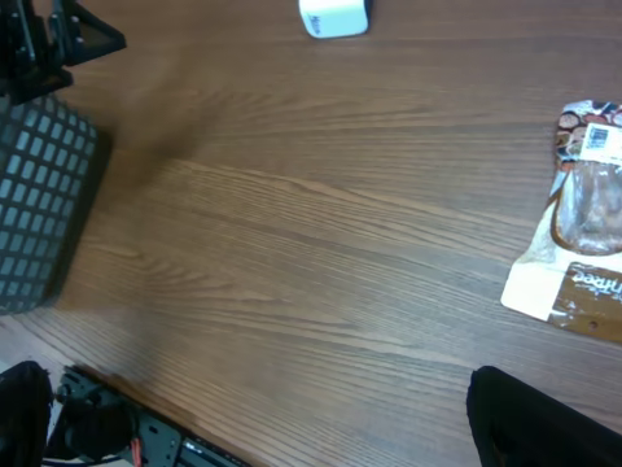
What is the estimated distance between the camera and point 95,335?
64.7 centimetres

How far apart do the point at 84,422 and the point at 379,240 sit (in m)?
0.42

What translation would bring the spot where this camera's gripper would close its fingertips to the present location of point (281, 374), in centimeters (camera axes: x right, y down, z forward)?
(-2.8, 14.2, 43.4)

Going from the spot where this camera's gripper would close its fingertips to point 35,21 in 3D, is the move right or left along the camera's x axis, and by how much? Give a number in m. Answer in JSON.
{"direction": "left", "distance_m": 0.255}

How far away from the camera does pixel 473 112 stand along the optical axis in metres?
0.52

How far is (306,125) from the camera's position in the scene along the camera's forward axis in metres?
0.59

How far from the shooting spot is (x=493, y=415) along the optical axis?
3.62 inches

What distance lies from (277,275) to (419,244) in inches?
7.21

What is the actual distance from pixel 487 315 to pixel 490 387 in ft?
1.32

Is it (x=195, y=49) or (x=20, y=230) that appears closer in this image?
(x=20, y=230)

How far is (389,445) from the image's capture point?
469 millimetres

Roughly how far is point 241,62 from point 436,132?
0.33m

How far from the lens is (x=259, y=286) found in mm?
565

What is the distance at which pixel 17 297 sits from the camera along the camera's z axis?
2.041 feet

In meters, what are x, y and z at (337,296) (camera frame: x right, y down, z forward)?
(0.032, 0.078, 0.526)

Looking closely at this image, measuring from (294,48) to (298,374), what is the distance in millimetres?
465

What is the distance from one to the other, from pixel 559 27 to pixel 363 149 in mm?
254

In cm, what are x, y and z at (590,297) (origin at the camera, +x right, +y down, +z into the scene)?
(25.7, 5.9, 41.5)

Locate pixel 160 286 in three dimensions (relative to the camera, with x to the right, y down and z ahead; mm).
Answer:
(-231, 80, 624)

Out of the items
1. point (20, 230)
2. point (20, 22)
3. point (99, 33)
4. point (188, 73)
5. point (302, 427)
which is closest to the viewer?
point (20, 22)

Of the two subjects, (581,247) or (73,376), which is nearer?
(581,247)

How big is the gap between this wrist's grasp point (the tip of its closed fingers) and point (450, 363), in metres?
0.42

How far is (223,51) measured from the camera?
681 mm

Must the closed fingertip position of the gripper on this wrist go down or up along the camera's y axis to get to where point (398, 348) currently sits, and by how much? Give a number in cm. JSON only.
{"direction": "down", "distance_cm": 9.5}

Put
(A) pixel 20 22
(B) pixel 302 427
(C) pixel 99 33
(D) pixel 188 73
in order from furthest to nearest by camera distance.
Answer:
(D) pixel 188 73, (B) pixel 302 427, (C) pixel 99 33, (A) pixel 20 22

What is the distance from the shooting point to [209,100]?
669 mm

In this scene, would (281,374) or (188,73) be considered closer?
(281,374)
